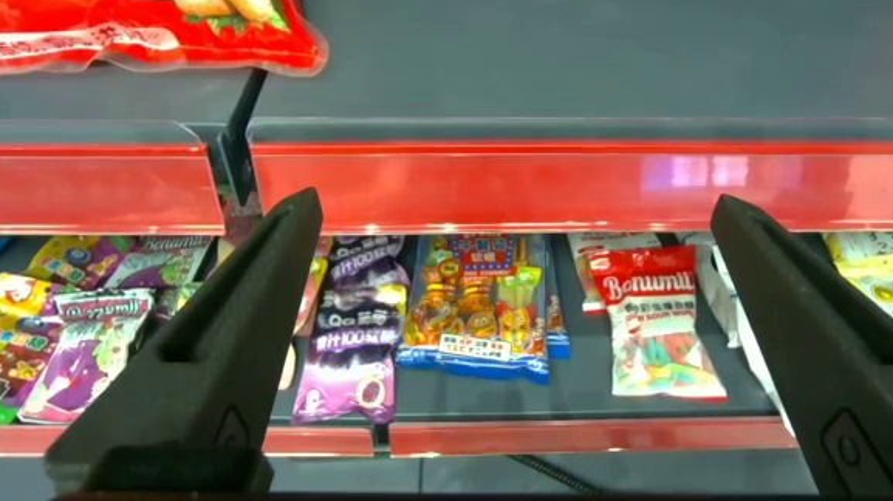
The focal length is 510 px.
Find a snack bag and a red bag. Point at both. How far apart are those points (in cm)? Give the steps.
Snack bag: pixel (646, 283), depth ~ 58.1 cm
Red bag: pixel (164, 6), depth ~ 21.3 cm
Difference across the image ~ 36.0 cm
Depth difference = 58.1 - 21.3 = 36.8 cm
Total distance = sqrt(difference across the image**2 + depth difference**2) = sqrt(36.0**2 + 36.8**2) = 51.5 cm
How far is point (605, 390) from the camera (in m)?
0.53
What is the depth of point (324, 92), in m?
0.21
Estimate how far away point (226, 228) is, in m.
0.21
